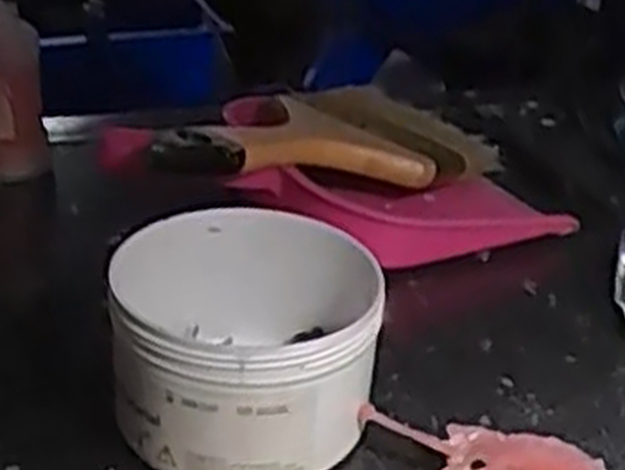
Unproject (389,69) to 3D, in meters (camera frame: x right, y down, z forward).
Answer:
(0.065, -0.139, 0.950)

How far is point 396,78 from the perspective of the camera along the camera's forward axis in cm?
94.9

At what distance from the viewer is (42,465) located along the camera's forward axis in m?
0.386

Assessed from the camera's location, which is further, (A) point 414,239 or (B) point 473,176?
(B) point 473,176

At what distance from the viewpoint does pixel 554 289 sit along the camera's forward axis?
0.505m

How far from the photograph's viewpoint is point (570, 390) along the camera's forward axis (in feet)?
1.440

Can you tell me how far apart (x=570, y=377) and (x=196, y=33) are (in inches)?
23.62

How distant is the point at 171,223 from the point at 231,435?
9.2 cm

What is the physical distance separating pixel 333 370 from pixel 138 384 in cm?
6.3

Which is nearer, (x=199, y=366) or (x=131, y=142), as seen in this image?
(x=199, y=366)

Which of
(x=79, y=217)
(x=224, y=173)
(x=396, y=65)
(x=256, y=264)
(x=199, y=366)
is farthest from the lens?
(x=396, y=65)

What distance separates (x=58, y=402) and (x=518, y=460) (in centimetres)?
16.7

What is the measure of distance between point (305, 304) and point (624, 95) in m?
0.313

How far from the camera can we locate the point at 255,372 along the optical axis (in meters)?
0.344

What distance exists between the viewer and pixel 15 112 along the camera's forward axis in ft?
2.011

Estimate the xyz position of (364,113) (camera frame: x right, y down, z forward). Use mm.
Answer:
(26, -61, 575)

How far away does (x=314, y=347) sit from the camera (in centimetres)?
34.9

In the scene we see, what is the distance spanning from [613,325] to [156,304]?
0.203 meters

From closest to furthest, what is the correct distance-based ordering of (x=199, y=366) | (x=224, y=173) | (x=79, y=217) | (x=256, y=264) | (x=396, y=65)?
(x=199, y=366), (x=256, y=264), (x=224, y=173), (x=79, y=217), (x=396, y=65)

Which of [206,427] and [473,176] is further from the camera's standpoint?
[473,176]

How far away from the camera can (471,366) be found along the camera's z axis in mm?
448

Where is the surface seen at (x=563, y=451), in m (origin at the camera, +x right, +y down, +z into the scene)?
(0.086, 0.074, 0.379)

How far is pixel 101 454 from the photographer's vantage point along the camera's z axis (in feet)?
1.268
